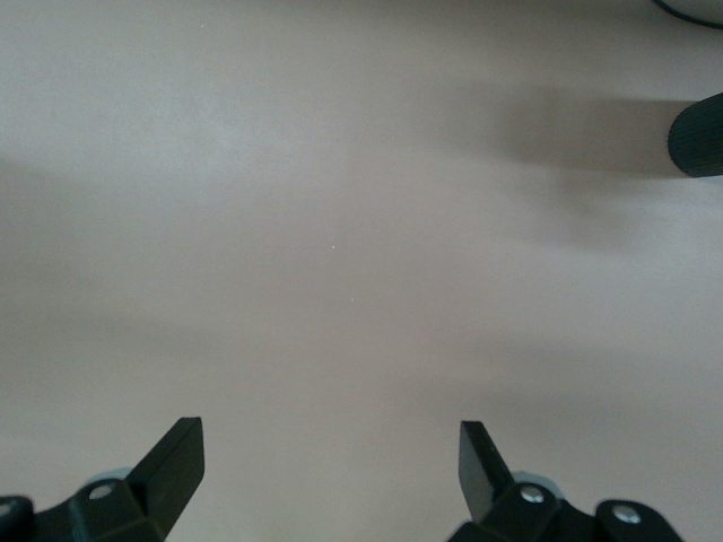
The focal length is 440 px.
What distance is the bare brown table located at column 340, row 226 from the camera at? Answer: 589 millimetres
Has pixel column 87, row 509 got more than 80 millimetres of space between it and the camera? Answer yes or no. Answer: Yes
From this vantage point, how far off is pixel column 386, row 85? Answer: 564 millimetres
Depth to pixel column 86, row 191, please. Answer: 596 millimetres
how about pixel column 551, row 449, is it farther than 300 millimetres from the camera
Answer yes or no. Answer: Yes
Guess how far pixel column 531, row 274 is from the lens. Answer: 588 millimetres
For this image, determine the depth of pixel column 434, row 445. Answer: 624 millimetres
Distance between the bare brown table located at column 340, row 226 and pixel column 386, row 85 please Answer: 192 millimetres
